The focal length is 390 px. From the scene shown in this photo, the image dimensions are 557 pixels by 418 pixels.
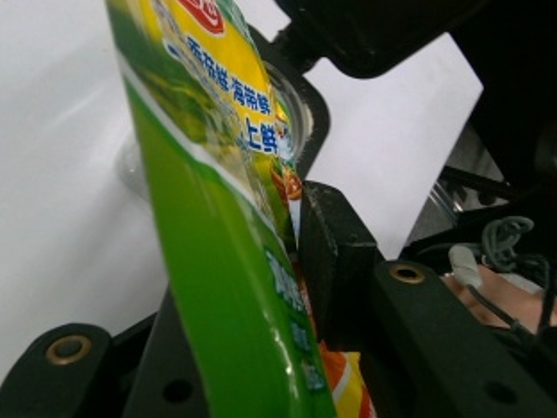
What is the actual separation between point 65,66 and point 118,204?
82 millimetres

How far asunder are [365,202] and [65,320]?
23.0cm

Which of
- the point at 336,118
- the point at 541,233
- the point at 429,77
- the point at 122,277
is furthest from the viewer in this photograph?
the point at 541,233

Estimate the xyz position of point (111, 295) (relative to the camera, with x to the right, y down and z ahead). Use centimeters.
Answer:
(-8.9, 4.6, 19.9)

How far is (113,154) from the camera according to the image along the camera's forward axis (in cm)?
21.2

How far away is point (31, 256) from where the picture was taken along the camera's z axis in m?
0.181

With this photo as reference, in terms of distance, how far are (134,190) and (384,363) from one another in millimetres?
180

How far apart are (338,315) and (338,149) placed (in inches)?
9.58

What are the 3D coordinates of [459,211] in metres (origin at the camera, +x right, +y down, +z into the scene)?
(0.697, 0.011, 1.572)

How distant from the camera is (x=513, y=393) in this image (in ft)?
0.172

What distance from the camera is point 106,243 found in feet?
0.663

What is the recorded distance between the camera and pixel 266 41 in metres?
0.183

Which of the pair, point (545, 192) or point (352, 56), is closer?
point (352, 56)

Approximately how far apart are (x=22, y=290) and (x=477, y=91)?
0.463 meters

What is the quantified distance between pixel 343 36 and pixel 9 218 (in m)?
0.183

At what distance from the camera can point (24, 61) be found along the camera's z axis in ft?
0.633

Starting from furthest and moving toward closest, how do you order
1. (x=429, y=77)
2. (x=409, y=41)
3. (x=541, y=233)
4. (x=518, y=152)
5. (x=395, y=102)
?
(x=518, y=152)
(x=541, y=233)
(x=429, y=77)
(x=395, y=102)
(x=409, y=41)

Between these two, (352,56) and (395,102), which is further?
(395,102)

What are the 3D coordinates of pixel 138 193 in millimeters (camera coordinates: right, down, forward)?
(-81, -9, 217)

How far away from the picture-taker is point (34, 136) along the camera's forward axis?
190 mm

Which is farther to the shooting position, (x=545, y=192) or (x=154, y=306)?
(x=545, y=192)

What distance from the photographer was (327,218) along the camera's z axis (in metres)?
0.089

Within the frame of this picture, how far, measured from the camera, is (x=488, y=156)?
158.0cm
